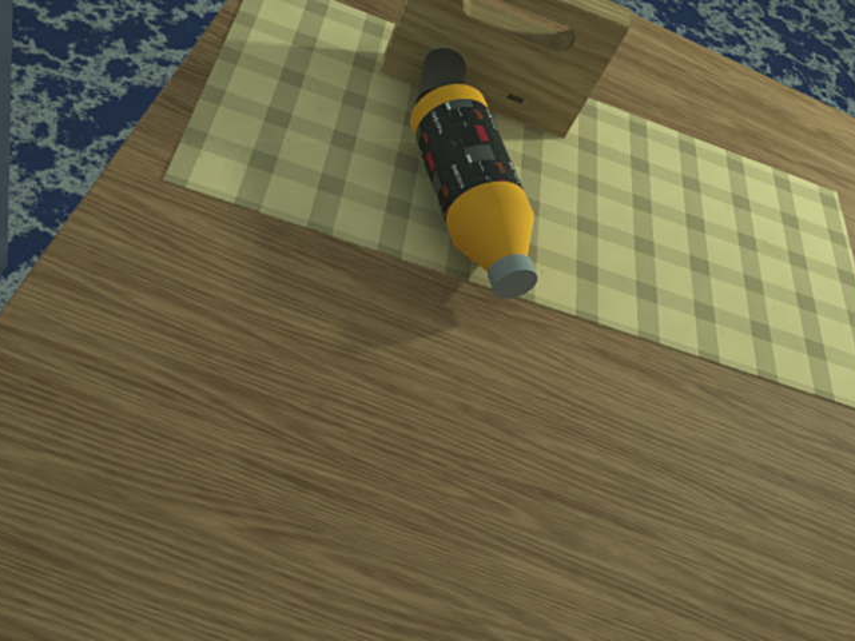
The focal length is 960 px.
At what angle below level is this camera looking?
47°
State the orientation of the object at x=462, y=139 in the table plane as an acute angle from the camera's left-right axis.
74°
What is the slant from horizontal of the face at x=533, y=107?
90°
